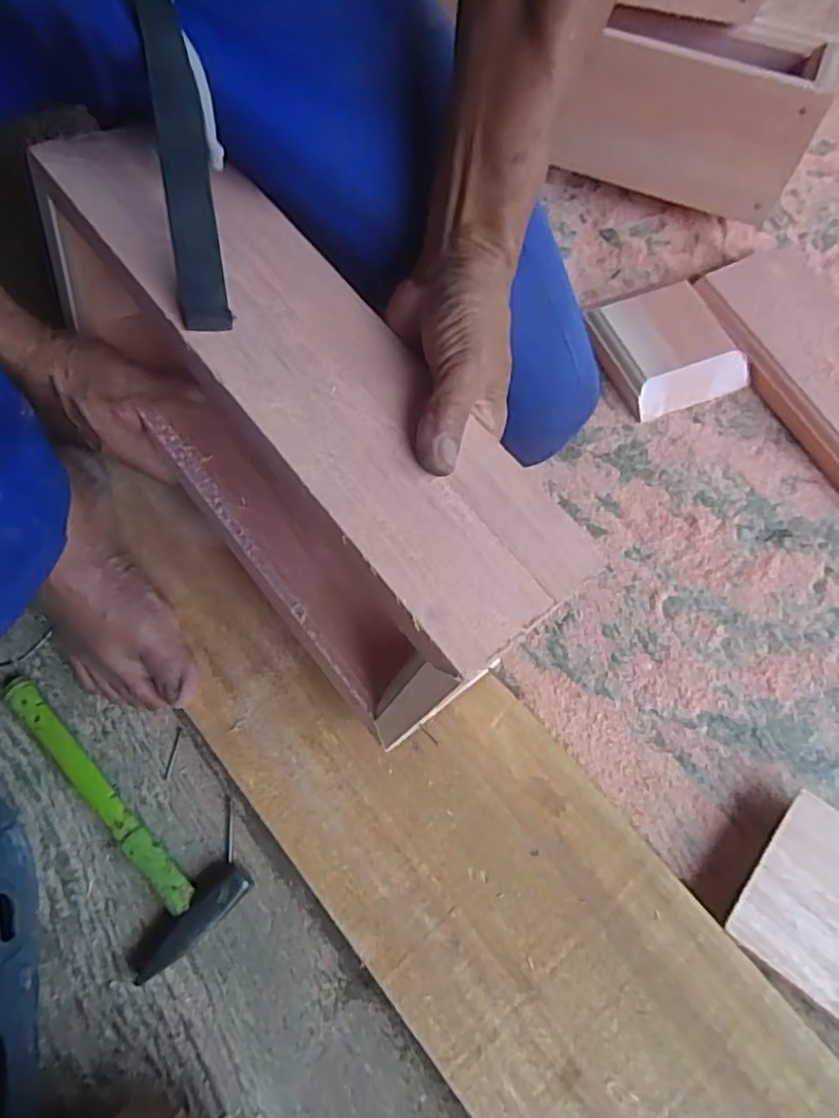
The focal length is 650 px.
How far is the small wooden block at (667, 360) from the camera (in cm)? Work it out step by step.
Opposite edges: (606, 374), (726, 332)
Real size ≈ 11.6 cm
Size in pixels = √((726 − 606)² + (374 − 332)²) = 127 px
Depth = focal length × real size / size in pixels = 650 × 11.6 / 127 = 59.4 cm
